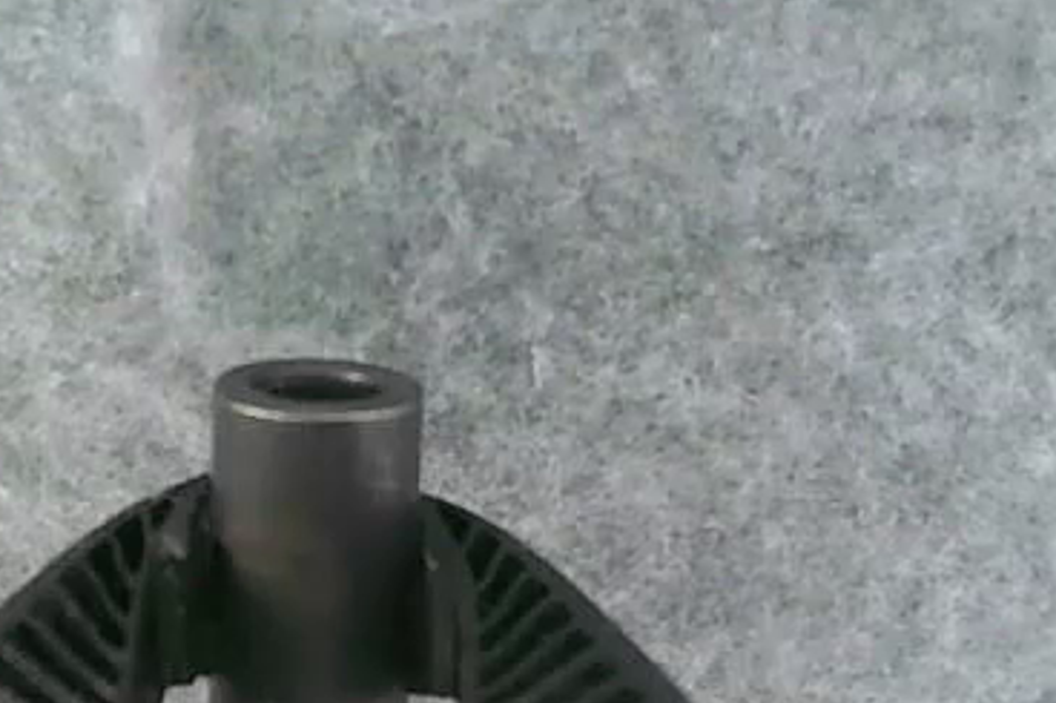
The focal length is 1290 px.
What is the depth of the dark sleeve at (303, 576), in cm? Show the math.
Real size ≈ 1.9 cm
Edge pixels: (222, 576), (423, 576)
Apparent size = 423 − 222 = 201 px
Depth = focal length × real size ÷ apparent size = 1290 × 1.9 ÷ 201 = 12.2 cm
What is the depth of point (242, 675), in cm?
12.2
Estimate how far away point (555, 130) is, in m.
0.16
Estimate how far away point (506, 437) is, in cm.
16.0
